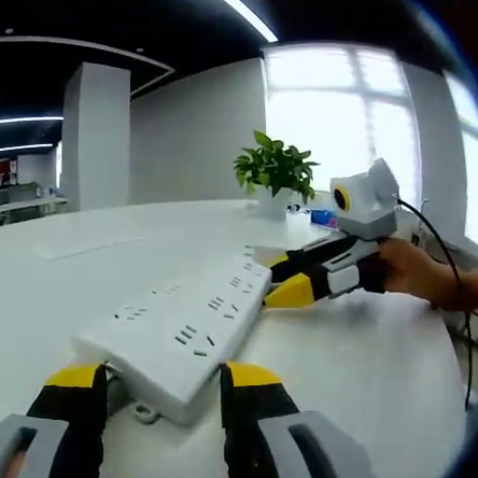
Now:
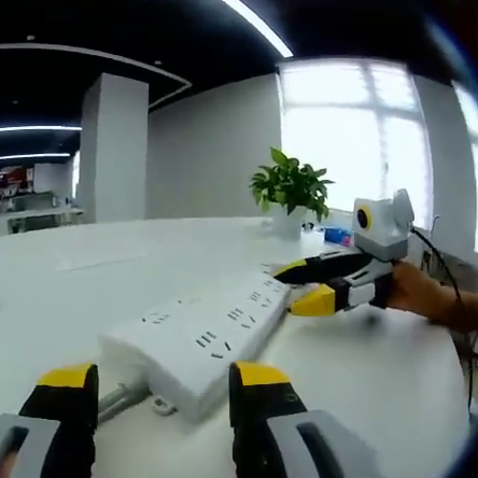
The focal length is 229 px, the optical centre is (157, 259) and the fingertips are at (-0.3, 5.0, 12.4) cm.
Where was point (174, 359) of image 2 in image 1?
[152, 360]
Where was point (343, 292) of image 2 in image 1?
[322, 278]
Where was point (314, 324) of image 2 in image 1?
[299, 314]
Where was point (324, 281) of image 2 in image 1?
[302, 270]
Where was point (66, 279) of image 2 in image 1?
[46, 270]
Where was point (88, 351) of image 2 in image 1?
[65, 353]
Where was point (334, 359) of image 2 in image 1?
[322, 350]
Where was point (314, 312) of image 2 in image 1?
[293, 303]
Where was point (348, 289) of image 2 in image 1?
[326, 274]
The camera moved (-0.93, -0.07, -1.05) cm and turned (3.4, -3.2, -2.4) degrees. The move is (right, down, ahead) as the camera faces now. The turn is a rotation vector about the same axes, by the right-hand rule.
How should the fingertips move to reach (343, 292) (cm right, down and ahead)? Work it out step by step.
In image 1: (322, 278)
Lens distortion: too large to triangulate
Estimated depth ≈ 15.6 cm
Right of the camera ≈ 17.1 cm
Down from the camera ≈ 3.0 cm
From the fingertips = (right, down, depth) - fingertips = (17.1, 3.0, 15.6) - (-0.3, 5.0, 12.4) = (17.4, -2.0, 3.2) cm
Between the fingers? no
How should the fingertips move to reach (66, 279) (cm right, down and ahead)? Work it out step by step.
In image 1: (46, 270)
Lens distortion: too large to triangulate
Estimated depth ≈ 32.6 cm
Right of the camera ≈ -13.8 cm
Down from the camera ≈ 3.1 cm
From the fingertips = (right, down, depth) - fingertips = (-13.8, 3.1, 32.6) - (-0.3, 5.0, 12.4) = (-13.5, -1.9, 20.2) cm
Between the fingers? no
